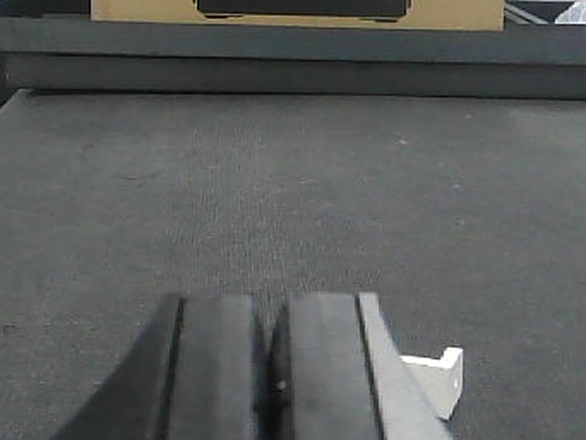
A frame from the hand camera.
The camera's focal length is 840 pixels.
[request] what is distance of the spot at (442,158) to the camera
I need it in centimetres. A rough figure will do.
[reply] About 75 centimetres
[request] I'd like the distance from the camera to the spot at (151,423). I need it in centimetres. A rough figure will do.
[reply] About 8 centimetres
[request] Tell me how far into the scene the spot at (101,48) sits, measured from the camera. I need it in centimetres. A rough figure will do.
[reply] About 89 centimetres
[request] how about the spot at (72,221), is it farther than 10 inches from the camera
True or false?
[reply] True
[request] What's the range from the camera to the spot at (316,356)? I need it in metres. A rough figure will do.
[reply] About 0.09 metres
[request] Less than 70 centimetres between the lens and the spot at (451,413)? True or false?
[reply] True
